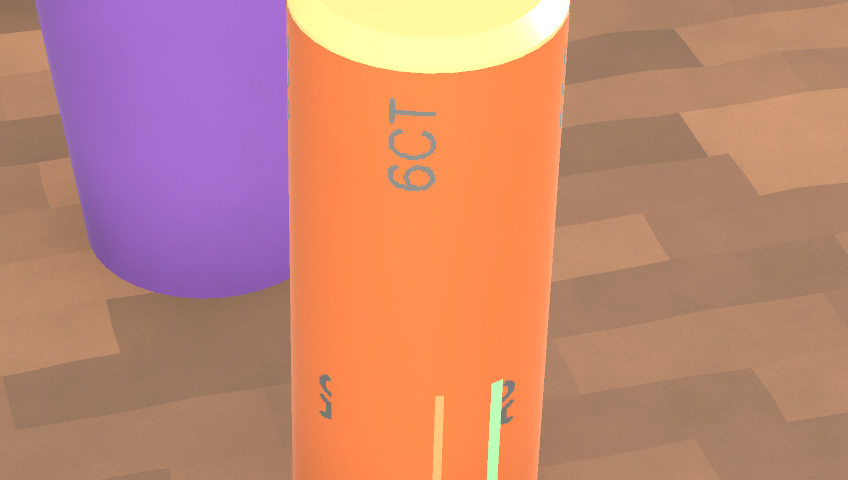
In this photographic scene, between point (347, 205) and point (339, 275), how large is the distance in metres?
0.02

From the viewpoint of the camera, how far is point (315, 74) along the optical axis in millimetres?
436

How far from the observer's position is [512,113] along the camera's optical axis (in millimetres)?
436

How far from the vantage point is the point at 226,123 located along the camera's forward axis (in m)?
0.54

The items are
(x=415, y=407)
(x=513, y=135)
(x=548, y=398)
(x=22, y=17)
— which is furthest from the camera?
(x=22, y=17)

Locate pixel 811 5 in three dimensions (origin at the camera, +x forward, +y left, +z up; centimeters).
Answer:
(69.6, -11.3, 6.8)

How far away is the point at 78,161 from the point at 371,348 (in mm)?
134

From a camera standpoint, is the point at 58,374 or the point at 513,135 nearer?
the point at 513,135

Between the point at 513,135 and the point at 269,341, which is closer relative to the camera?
the point at 513,135

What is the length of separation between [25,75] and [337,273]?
8.85 inches

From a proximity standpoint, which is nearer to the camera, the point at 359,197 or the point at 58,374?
the point at 359,197

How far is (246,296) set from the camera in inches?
22.84

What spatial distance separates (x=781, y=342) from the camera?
1.872 ft

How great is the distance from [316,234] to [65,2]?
0.350 feet

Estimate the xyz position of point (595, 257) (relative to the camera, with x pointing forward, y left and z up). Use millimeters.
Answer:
(596, -43, -4)

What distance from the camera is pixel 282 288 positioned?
1.913 ft

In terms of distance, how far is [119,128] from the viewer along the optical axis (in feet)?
1.79

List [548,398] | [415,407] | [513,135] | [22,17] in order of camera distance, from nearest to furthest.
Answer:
[513,135]
[415,407]
[548,398]
[22,17]

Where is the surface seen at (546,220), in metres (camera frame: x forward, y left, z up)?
(0.463, -0.024, 0.004)

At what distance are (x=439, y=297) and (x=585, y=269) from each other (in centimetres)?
14.2

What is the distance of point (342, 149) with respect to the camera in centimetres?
44.0

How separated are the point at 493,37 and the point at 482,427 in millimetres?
90

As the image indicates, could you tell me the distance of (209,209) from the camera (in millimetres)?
559
